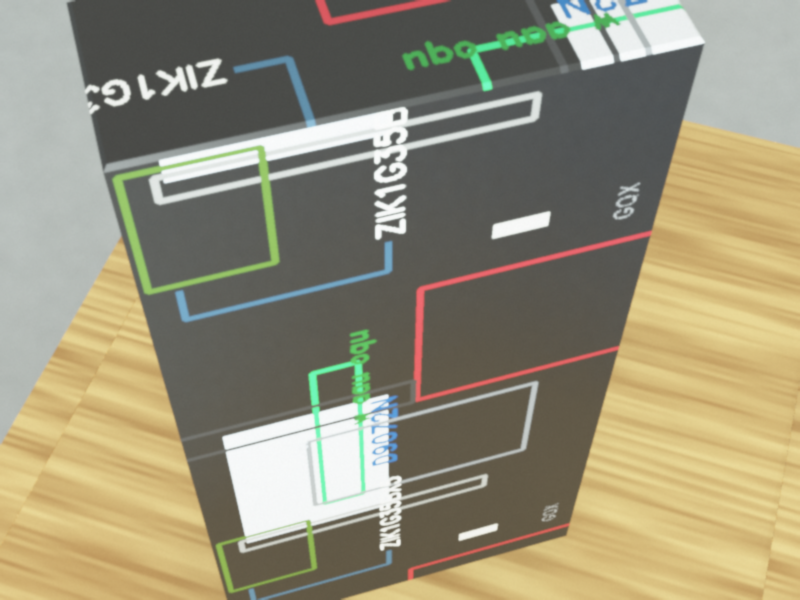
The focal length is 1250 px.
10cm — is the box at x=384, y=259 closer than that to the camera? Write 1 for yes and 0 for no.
0

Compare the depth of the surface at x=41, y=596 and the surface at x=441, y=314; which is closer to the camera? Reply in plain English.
That's the surface at x=441, y=314.

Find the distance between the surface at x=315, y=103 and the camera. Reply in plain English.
19.0cm or so.

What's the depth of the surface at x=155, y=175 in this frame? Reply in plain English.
Estimated at 18.7cm.

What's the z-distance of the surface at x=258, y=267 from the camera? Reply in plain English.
Depth: 21.2cm.

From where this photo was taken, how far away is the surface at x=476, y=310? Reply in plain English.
Somewhere near 24.4cm.

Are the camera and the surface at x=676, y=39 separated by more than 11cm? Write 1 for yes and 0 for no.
1

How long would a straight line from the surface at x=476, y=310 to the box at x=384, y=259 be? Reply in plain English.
approx 3.0cm

